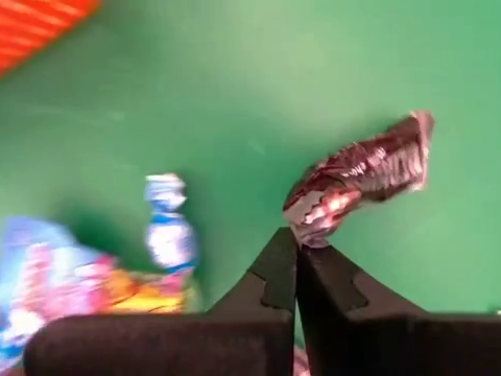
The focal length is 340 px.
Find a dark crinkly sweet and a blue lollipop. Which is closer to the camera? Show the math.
Dark crinkly sweet: pixel (363, 177), depth ≈ 11.0 cm
Blue lollipop: pixel (168, 235), depth ≈ 13.9 cm
Compare the depths: 11.0 < 13.9
Closer: dark crinkly sweet
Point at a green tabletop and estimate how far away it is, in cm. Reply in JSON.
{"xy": [473, 95], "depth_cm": 14.7}
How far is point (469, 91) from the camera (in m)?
0.147
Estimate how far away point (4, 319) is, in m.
0.150
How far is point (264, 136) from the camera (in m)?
0.150
